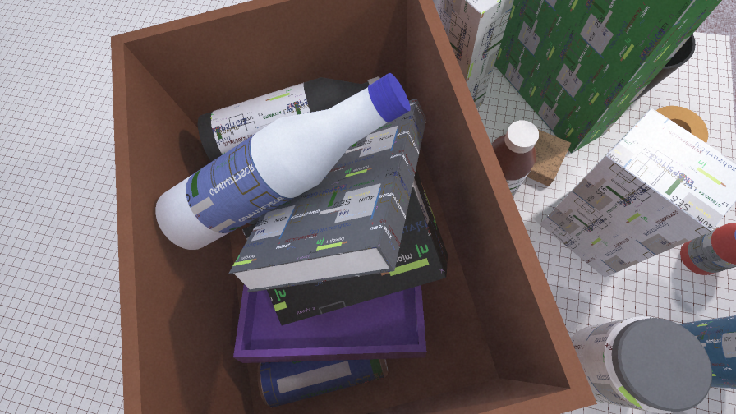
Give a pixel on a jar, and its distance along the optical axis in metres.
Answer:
[644, 364], 0.355 metres

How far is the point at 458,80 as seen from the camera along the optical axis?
0.354 m

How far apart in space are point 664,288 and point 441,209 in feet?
0.890

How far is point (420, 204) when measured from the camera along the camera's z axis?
361 millimetres

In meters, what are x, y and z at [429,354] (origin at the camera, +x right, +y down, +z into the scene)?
(0.070, 0.169, 0.485)

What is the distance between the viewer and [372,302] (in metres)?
0.464

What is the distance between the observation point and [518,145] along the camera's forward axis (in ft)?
1.353

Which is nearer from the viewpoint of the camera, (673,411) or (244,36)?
(673,411)

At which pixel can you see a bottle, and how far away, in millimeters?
[273, 166], 313 millimeters

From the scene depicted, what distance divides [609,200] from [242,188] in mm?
328

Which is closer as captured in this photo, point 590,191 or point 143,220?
point 143,220

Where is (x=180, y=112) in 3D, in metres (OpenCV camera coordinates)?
(-0.220, -0.111, 0.496)

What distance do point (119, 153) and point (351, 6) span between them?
0.844ft

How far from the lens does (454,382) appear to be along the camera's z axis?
473 millimetres

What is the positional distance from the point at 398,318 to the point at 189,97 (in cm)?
34.3

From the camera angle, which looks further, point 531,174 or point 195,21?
point 531,174

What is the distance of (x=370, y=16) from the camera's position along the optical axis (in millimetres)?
442

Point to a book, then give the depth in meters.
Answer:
(340, 215), 0.305 meters

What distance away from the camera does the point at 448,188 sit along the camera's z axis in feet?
1.558

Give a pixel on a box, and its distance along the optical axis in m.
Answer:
[645,197], 0.355 m

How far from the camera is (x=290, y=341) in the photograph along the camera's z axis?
45.0 cm
